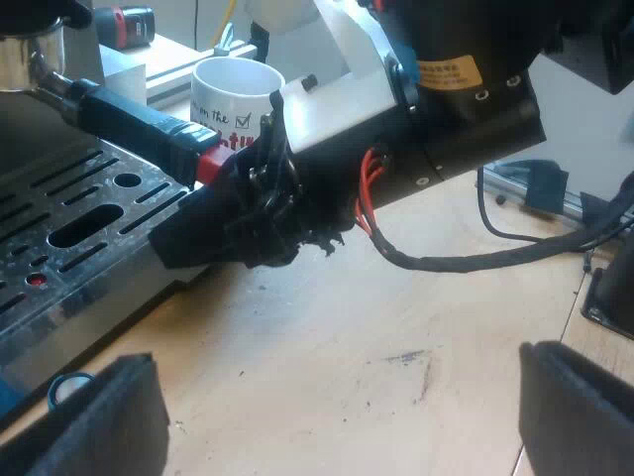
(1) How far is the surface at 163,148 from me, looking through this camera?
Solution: 307 mm from the camera.
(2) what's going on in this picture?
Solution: a black robot arm with red wires reaches toward the handle at a metal coffee machine on a wooden table, with a mug behind it.
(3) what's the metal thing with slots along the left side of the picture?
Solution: the drip tray of a coffee machine
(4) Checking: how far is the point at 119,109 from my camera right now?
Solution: 321 mm, roughly.
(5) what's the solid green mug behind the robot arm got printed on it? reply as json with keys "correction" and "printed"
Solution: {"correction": "the mug is white, not solid green", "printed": "black and red lettering with a checked box"}
